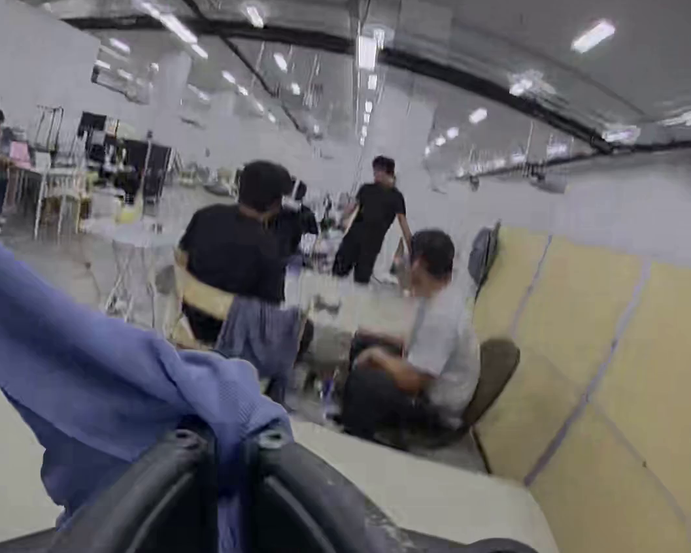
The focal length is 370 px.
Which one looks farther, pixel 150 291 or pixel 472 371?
pixel 150 291

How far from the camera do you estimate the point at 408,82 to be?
619.0 cm

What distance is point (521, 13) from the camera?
5146mm

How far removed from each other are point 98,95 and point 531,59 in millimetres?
8613

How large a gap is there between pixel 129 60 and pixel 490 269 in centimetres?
799.3

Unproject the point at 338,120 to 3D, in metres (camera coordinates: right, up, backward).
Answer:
(-0.019, 3.087, -7.045)

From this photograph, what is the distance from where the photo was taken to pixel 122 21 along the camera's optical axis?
5.241 meters

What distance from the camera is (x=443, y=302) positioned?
1.493 metres

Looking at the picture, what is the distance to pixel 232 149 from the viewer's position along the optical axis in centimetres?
717.0

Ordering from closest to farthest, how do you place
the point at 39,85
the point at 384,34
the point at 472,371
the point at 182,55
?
the point at 472,371, the point at 39,85, the point at 384,34, the point at 182,55

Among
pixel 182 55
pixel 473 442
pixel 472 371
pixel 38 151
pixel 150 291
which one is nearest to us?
pixel 472 371

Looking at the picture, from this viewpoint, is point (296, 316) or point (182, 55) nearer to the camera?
point (296, 316)

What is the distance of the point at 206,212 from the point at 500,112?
7.933 metres

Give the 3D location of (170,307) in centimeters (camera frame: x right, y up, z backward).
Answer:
(-111.1, -21.2, -218.6)

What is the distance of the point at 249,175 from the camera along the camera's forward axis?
1.409 metres

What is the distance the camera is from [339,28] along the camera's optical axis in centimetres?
558.5

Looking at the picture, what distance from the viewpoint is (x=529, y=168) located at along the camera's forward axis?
26.822ft

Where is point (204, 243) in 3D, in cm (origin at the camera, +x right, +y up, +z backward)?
(-55.4, 13.1, -139.4)

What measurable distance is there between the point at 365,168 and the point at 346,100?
155.1 centimetres

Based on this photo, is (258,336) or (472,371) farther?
(472,371)

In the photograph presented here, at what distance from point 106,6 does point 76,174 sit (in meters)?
5.033

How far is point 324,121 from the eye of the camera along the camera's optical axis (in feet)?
23.091

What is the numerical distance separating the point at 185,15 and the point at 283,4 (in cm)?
184.0
